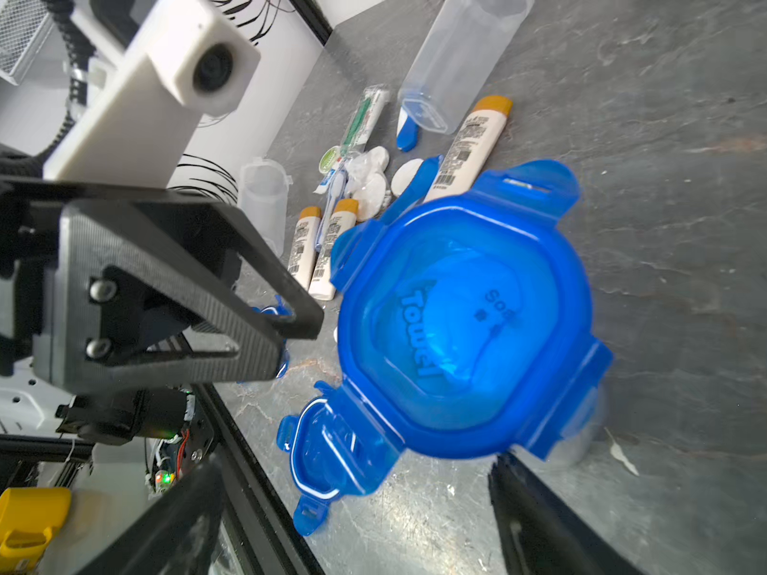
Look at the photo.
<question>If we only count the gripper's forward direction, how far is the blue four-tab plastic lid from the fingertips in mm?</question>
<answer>Approx. 16 millimeters.</answer>
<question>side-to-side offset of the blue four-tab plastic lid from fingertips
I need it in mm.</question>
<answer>Right by 35 millimeters.</answer>
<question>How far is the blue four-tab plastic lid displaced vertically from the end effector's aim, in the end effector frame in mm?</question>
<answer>Up by 25 millimeters.</answer>
